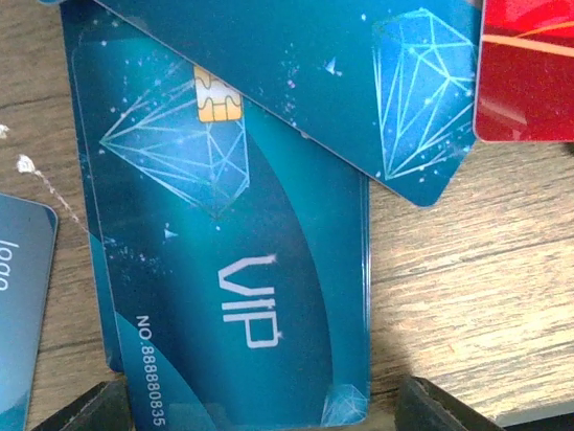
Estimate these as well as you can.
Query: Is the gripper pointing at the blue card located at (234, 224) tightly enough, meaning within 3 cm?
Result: no
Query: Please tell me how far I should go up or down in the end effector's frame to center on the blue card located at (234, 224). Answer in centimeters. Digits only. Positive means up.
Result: 4.2
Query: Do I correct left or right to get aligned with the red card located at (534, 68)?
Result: right
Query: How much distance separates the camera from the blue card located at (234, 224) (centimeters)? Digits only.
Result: 8.4
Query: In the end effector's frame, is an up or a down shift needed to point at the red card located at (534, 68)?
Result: up
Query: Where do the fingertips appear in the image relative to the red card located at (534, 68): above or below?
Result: below
